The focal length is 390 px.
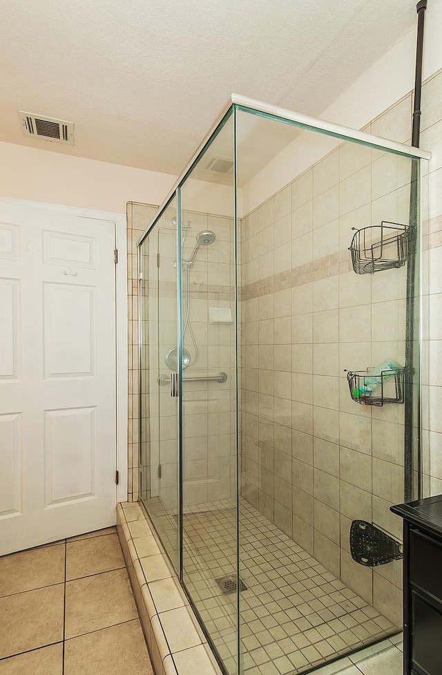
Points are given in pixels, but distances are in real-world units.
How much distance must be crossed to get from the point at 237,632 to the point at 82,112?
238 centimetres

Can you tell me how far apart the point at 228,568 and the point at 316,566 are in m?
0.29

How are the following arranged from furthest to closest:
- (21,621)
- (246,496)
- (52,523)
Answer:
1. (52,523)
2. (21,621)
3. (246,496)

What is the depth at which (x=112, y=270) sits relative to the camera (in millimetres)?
2566

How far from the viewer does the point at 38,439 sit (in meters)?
2.34

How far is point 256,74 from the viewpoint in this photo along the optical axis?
178cm

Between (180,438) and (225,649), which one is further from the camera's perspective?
(180,438)

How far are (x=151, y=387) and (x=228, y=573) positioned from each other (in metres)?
1.28

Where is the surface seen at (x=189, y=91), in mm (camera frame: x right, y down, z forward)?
(-153, -1196, 1883)

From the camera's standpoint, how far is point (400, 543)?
1.34m

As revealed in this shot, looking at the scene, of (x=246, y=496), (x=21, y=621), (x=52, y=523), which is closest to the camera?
(x=246, y=496)

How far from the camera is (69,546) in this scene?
2.33 metres

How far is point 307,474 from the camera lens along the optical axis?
1281mm

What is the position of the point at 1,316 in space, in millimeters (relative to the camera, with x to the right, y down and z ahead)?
(-1277, -121, 2254)

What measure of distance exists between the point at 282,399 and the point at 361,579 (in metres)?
0.68

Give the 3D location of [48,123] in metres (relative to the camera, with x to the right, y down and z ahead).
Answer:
(-0.96, -1.19, 2.15)

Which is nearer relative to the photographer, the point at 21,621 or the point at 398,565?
the point at 398,565

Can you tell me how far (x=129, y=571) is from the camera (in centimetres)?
201

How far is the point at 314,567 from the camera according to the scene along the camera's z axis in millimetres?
1268

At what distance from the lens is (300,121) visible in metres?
1.23

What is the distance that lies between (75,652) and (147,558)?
0.46m

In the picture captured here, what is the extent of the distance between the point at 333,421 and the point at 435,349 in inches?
17.6

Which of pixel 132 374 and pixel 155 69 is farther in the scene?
pixel 132 374
